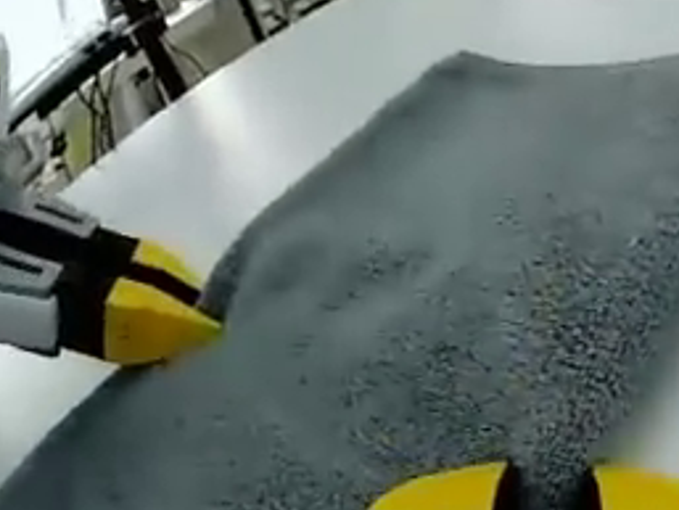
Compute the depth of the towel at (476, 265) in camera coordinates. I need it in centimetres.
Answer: 16.3 cm
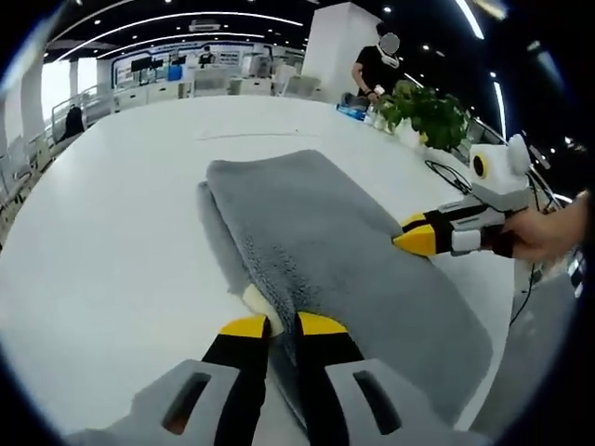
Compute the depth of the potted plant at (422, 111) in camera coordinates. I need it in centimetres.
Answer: 48.9 cm
